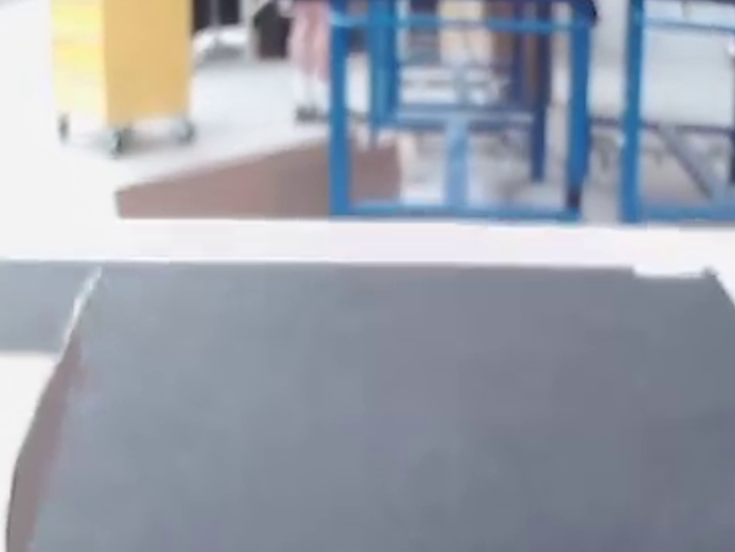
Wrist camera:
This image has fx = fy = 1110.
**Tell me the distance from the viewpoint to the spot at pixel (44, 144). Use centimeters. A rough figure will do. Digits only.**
508

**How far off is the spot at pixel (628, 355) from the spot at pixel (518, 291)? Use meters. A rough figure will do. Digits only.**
0.16

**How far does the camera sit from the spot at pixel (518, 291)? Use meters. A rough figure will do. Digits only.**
0.95

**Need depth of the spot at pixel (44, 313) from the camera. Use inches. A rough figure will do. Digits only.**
36

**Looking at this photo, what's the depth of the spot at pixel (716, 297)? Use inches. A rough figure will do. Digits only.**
37

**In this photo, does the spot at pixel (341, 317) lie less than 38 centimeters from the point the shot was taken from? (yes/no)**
no

